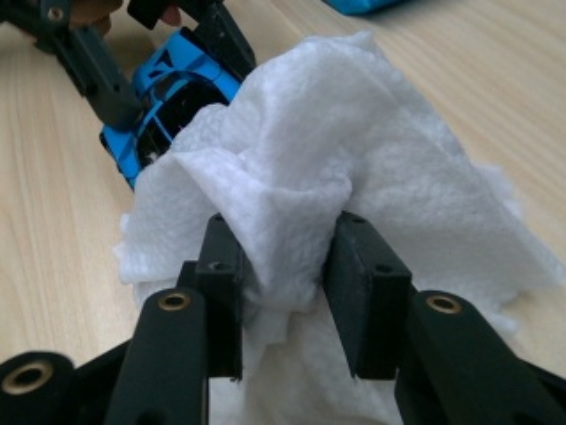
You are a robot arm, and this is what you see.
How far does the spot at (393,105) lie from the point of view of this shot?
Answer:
9.8 centimeters from the camera.
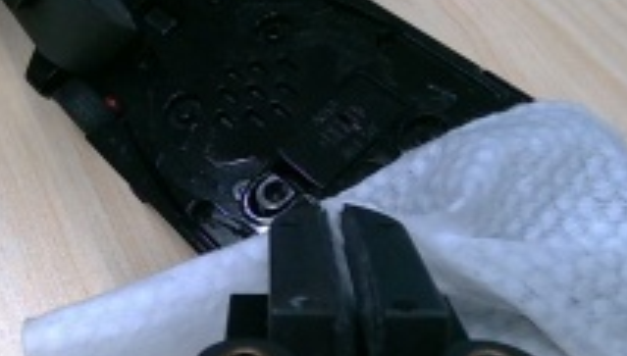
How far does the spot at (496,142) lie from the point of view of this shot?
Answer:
9.9 centimeters from the camera.
